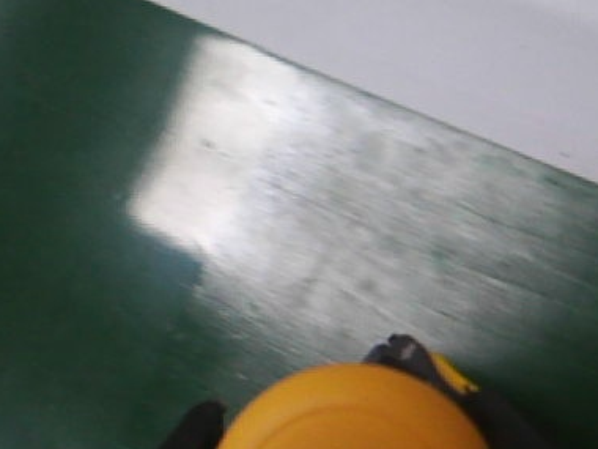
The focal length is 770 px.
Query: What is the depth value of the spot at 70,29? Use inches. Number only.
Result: 10.3
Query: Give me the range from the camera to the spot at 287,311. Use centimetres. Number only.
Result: 22.7
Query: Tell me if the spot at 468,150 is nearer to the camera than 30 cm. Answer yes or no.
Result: Yes
